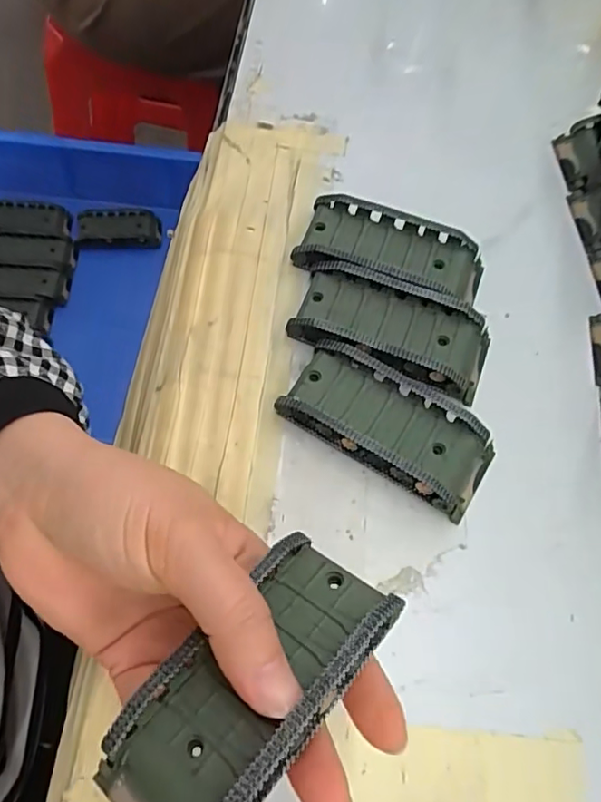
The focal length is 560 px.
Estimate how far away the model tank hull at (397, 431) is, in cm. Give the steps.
Endpoints: (303, 369), (482, 479)
True size ≈ 9.8 cm
Apparent size = √((482 − 303)² + (479 − 369)²) = 210 px
Depth = focal length × true size / apparent size = 560 × 9.8 / 210 = 26.1 cm
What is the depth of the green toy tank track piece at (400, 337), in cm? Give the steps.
Endpoints: (304, 297), (483, 365)
True size ≈ 9.6 cm
Apparent size = √((483 − 304)² + (365 − 297)²) = 191 px
Depth = focal length × true size / apparent size = 560 × 9.6 / 191 = 28.1 cm
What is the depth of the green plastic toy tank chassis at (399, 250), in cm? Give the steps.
Endpoints: (306, 229), (483, 268)
True size ≈ 9.6 cm
Apparent size = √((483 − 306)² + (268 − 229)²) = 181 px
Depth = focal length × true size / apparent size = 560 × 9.6 / 181 = 29.7 cm
